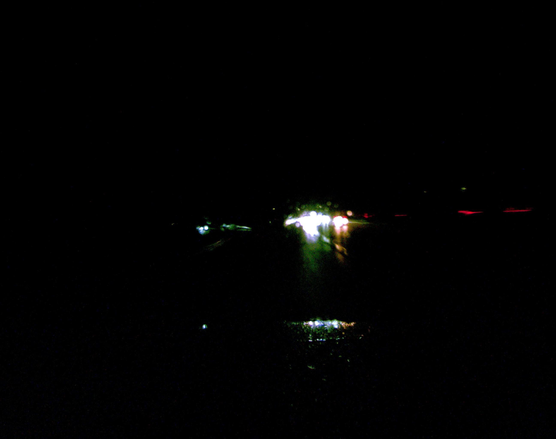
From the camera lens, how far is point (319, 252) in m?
9.27

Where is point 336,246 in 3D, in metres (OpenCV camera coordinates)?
(3.24, 1.39, 10.98)

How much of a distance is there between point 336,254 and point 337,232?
40.0ft

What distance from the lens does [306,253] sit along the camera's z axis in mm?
9236

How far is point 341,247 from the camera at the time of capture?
35.0 feet

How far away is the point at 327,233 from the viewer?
20.1 meters

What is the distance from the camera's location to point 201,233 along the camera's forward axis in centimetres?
3823

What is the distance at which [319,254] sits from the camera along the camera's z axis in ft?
29.2

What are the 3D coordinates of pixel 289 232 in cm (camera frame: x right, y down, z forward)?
(130, 132, 2413)

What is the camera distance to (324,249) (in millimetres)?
10084

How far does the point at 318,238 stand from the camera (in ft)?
49.2

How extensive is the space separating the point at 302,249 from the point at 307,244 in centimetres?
188

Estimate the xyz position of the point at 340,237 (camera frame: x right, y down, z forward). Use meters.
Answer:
(4.85, 1.26, 15.36)

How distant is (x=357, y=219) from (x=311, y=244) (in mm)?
38653

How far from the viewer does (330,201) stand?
2.95 meters

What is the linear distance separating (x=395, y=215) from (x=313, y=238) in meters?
22.1

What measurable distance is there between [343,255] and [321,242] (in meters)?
4.60
